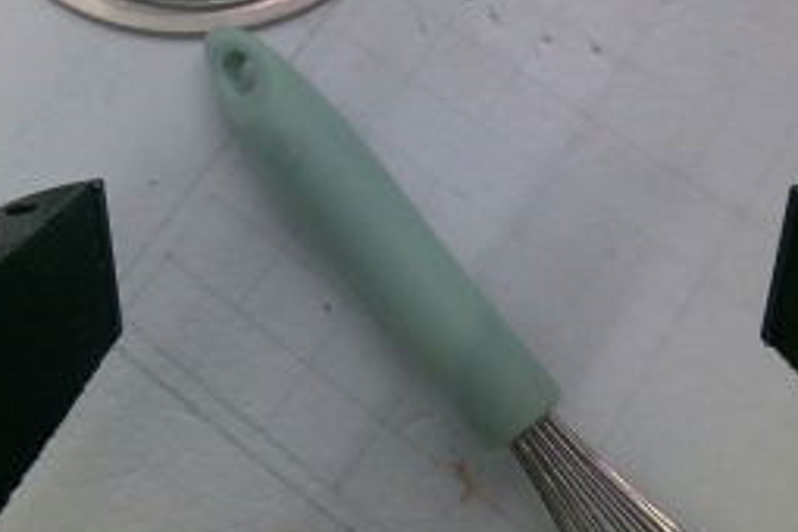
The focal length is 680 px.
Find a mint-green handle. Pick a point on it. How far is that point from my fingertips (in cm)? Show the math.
Where the fingertips would meet: at (430, 217), depth ≈ 11.4 cm
Mint-green handle: at (342, 195), depth ≈ 16.7 cm
Ahead = object depth − fingertip depth = 16.7 − 11.4 = 5.3 cm
Right of the fingertips ≈ -1.7 cm
Down from the fingertips ≈ -0.2 cm
Total distance = √(ahead² + right² + down²) = √(5.3² + (-1.7)² + (-0.2)²) = 5.6 cm
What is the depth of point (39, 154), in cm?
18.9
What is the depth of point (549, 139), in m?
0.19
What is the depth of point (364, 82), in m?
0.19
